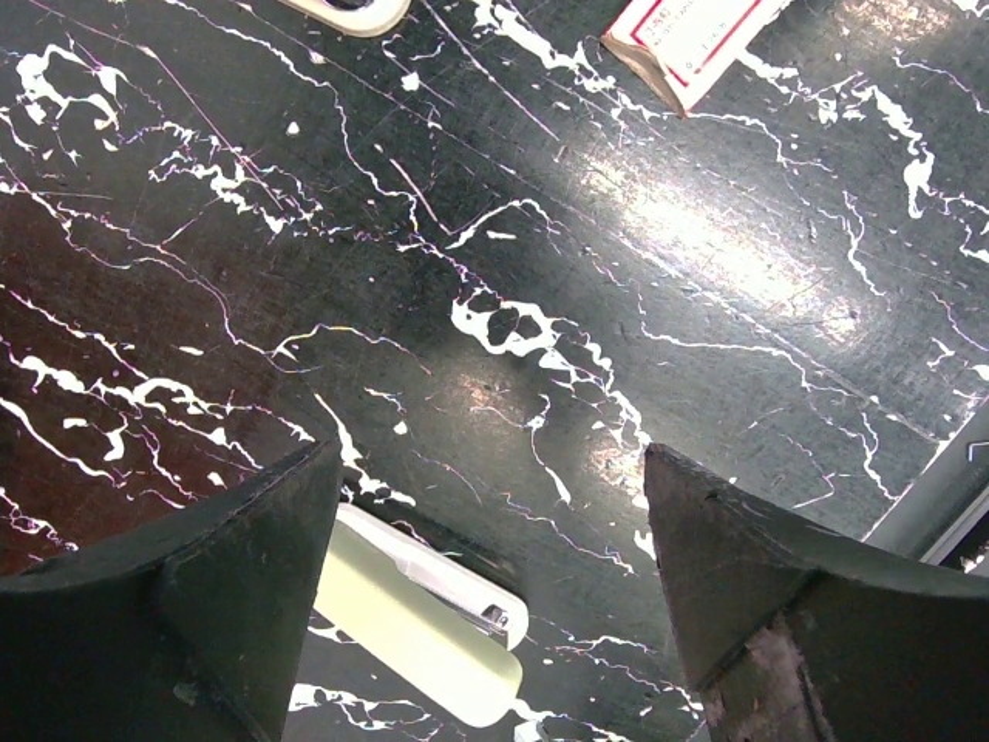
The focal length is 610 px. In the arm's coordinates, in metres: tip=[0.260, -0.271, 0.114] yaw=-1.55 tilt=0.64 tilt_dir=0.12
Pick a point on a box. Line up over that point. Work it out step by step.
Box: pixel (677, 45)
Where the gripper would land: (509, 367)
Gap right in the picture ≈ 0.056 m
Gap up in the picture ≈ 0.117 m
Picture right, in the arm's axes = (cos(yaw), sin(yaw)) = (cos(-1.55), sin(-1.55)) = (0.021, -1.000)
Picture up, in the arm's axes = (-sin(yaw), cos(yaw)) = (1.000, 0.021)
Move = gap right × picture right + gap up × picture up = 0.056 × (0.021, -1.000) + 0.117 × (1.000, 0.021) = (0.118, -0.054) m
Goal = tip + move = (0.260, -0.271) + (0.118, -0.054) = (0.378, -0.325) m
Length of the move = √(0.118² + (-0.054)²) = 0.130 m
Lined up before moving (within 0.02 m)? 0.130 ≥ 0.02, so no
